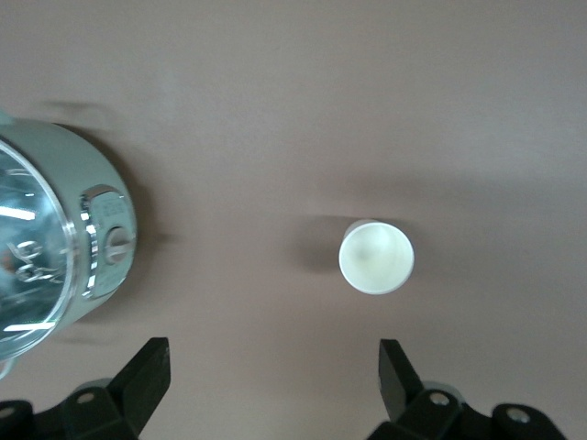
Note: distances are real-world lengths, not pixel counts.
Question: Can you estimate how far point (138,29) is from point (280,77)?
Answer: The actual distance between point (280,77) and point (138,29) is close to 17.6 centimeters.

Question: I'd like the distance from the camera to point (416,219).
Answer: In this image, the depth of point (416,219) is roughly 44.6 centimeters.

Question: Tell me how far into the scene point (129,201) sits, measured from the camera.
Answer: The camera's distance to point (129,201) comes out to 43.2 centimeters.

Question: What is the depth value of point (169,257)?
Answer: The depth at point (169,257) is 46.8 centimeters.

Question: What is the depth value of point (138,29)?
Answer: From where the picture was taken, point (138,29) is about 41.4 centimeters away.

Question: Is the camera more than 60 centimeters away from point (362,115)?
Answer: Nope

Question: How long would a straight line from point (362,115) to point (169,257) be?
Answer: The Euclidean distance from point (362,115) to point (169,257) measures 30.5 centimeters.

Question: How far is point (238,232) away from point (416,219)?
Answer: Straight-line distance, point (238,232) to point (416,219): 22.7 centimeters.

